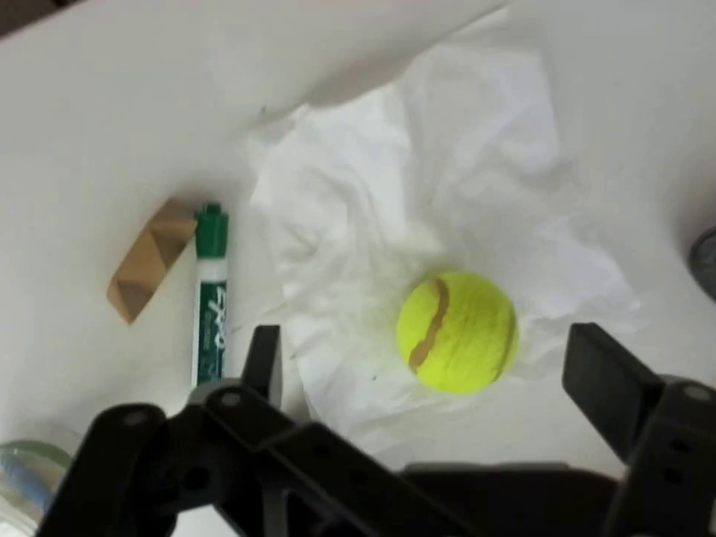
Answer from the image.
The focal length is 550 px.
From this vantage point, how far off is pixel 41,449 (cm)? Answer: Looks like 25.0 cm.
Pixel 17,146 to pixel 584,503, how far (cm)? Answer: It comes to 29.0 cm.
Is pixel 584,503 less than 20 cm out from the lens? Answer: yes
